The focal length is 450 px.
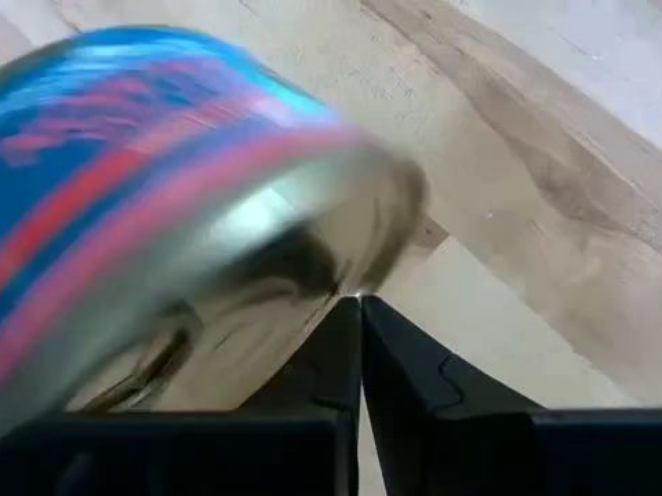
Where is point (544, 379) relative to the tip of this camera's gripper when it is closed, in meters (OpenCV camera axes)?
(0.049, 0.018, 0.013)

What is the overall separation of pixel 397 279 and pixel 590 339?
0.054 metres

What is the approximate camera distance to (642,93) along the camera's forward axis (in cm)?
12.6

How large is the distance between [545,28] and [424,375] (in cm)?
11.4

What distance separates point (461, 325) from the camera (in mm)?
125

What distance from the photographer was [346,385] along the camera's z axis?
65mm

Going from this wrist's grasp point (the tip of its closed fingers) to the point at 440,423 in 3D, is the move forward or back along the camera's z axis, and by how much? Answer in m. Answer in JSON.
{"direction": "back", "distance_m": 0.053}

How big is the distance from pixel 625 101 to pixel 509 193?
0.042 meters

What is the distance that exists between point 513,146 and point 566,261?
0.115ft

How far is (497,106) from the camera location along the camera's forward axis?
12.8cm

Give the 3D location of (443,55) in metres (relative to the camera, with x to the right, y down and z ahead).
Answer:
(0.033, -0.056, 0.131)

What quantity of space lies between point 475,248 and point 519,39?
0.063 meters

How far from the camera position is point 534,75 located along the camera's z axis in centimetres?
12.8

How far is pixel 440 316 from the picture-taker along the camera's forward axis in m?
0.125

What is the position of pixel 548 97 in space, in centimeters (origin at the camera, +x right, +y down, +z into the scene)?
(6.2, -4.3, 12.8)

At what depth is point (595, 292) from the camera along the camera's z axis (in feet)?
0.403

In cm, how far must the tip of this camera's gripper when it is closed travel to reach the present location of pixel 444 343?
2.9

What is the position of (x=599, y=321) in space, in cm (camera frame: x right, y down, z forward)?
(7.3, 2.0, 12.2)

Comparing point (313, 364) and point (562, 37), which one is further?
point (562, 37)

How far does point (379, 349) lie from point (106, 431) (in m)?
0.056

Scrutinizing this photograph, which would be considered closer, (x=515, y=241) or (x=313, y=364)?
(x=313, y=364)

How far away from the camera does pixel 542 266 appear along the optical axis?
0.408ft

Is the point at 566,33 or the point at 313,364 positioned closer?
the point at 313,364

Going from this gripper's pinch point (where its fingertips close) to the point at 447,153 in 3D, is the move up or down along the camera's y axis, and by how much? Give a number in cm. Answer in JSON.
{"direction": "up", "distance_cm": 4.4}

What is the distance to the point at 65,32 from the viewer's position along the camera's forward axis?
0.139m
